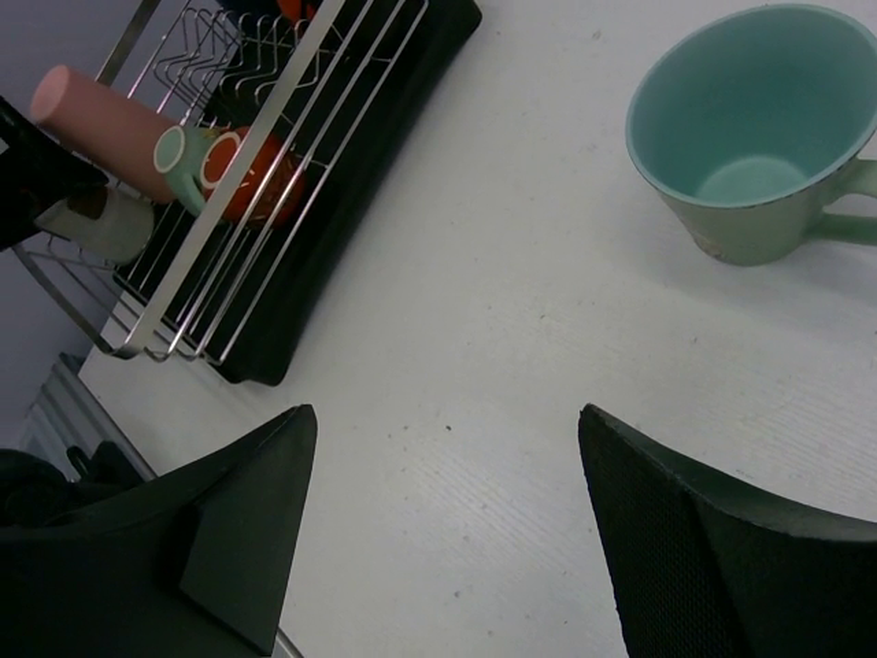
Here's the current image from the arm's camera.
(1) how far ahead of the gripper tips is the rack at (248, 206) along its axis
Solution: approx. 26.9 cm
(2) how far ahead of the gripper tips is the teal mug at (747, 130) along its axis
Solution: approx. 21.0 cm
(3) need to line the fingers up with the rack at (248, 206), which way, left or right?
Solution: left
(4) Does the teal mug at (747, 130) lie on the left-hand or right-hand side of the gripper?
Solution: right
